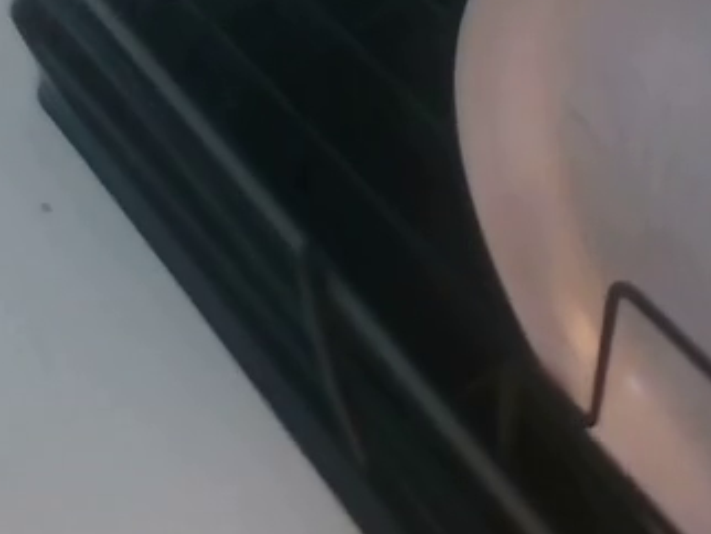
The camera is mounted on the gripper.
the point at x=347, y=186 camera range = 382mm
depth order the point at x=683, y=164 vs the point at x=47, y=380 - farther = the point at x=47, y=380
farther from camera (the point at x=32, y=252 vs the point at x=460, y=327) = the point at x=32, y=252
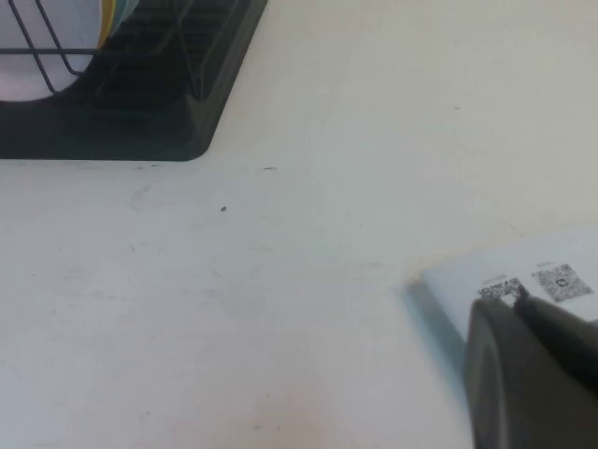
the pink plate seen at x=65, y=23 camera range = 382mm
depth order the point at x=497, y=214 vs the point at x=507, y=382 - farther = the point at x=497, y=214
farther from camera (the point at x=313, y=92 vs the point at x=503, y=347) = the point at x=313, y=92
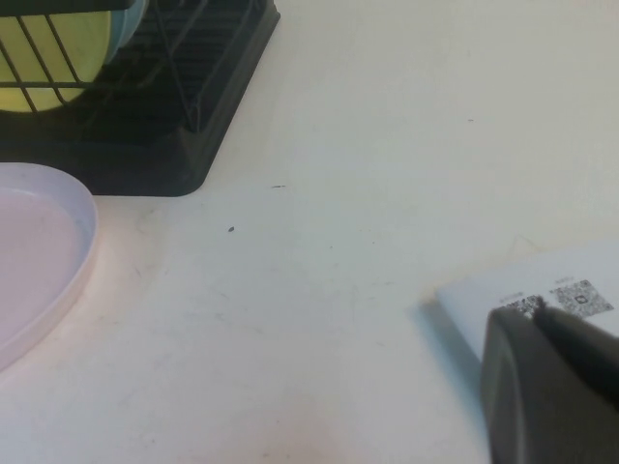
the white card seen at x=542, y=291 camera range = 272mm
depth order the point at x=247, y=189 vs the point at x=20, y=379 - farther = the point at x=247, y=189
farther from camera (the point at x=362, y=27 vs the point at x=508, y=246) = the point at x=362, y=27
